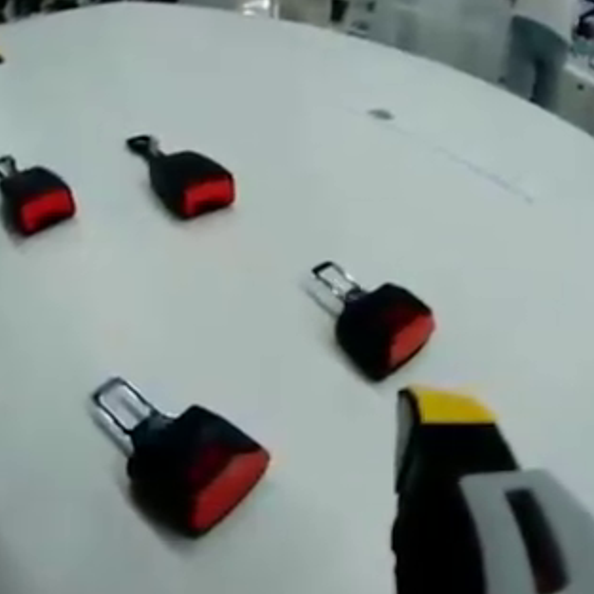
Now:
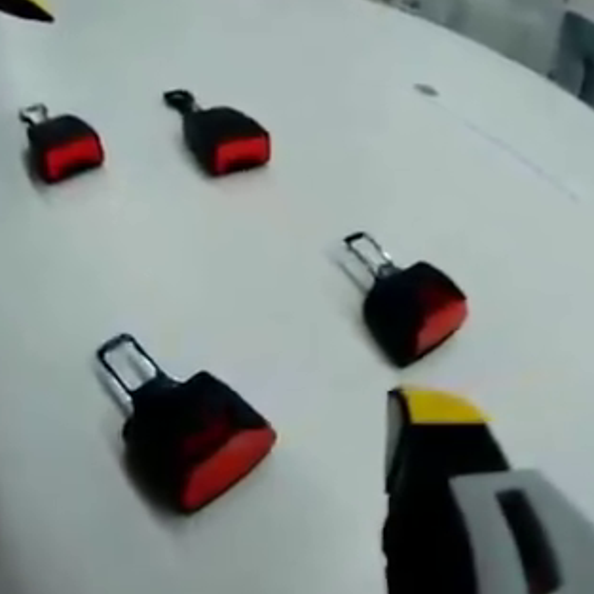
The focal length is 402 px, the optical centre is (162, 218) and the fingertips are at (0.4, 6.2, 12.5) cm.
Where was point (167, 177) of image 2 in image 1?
[137, 222]
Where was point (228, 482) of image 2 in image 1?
[231, 504]
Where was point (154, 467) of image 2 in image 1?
[160, 498]
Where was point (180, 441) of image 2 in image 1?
[185, 470]
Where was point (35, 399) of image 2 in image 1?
[36, 443]
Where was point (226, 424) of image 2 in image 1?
[223, 450]
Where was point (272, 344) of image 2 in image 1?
[253, 374]
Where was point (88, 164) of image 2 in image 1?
[61, 215]
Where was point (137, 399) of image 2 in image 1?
[136, 437]
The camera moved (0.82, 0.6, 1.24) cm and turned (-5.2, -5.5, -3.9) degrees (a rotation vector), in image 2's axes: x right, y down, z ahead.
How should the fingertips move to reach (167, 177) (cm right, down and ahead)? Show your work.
Match in image 1: (137, 222)
Lens distortion: small
Without the rotation = (137, 222) rotated by (5.2, 5.5, 3.9) degrees = (177, 185)
Disparity in x = 177 - 167 = 10 px
Pixels from centre = 177 - 162 = 15 px
Depth = (focal length * move right - pixels from centre * move ahead) / disparity = (402 * 0.82 - 15 * 1.24) / 10 = (329.64 - 18.6) / 10 = 311.04 / 10 = 31.1 cm
Right of the camera = (x - centre x) * depth / focal length = (167 - 162) * 31.1 / 402 = 0.4 cm
Down from the camera = (y - centre y) * depth / focal length = (177 - 218) * 31.1 / 402 = -3.2 cm
From the fingertips = (right, down, depth) - fingertips = (0.4, -3.2, 31.1) - (0.4, 6.2, 12.5) = (0.0, -9.4, 18.6) cm
Between the fingers? no
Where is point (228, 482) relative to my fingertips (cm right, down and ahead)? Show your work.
Match in image 1: (231, 504)
Lens distortion: too large to triangulate
Depth by eye: about 13.2 cm
Right of the camera: about 2.6 cm
Down from the camera: about 10.4 cm
From the fingertips = (right, down, depth) - fingertips = (2.6, 10.4, 13.2) - (0.4, 6.2, 12.5) = (2.2, 4.2, 0.7) cm
Between the fingers? no
